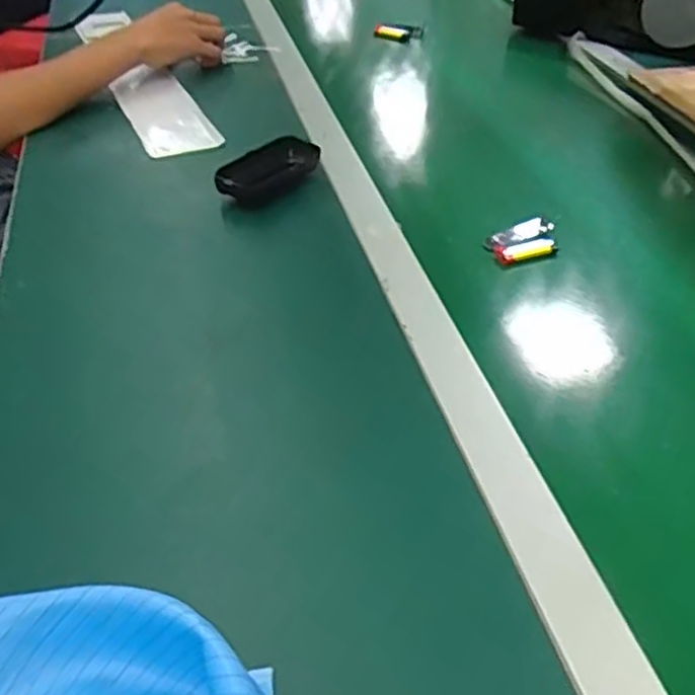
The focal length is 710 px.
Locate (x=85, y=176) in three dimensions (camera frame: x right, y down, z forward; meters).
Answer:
(-0.255, -0.166, 0.693)

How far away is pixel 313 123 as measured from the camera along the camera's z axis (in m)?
0.801

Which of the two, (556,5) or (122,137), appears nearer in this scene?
(122,137)

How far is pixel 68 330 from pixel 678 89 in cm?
77.4

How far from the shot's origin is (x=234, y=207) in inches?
26.21

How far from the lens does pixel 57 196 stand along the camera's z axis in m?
0.661

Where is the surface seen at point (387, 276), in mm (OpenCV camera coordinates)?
(33, -59, 586)

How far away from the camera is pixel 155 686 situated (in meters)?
0.234

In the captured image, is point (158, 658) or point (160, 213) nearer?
point (158, 658)

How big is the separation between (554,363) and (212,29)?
0.949 meters

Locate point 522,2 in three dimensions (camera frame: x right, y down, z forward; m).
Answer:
(0.267, -0.527, 1.089)

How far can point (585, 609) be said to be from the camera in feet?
1.202

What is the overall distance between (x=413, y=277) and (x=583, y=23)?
0.697 m

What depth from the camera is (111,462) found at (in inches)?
24.98

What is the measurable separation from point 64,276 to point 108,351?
72 millimetres

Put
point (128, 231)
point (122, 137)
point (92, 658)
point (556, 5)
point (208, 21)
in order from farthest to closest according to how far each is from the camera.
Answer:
1. point (556, 5)
2. point (208, 21)
3. point (122, 137)
4. point (128, 231)
5. point (92, 658)

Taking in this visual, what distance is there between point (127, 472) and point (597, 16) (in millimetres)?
912

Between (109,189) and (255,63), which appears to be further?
(255,63)

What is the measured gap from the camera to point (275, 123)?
0.798 meters

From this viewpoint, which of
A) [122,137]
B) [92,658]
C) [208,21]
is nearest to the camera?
[92,658]

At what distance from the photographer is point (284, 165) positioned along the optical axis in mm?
692

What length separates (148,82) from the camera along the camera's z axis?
86.3cm

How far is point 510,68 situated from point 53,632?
3.769ft
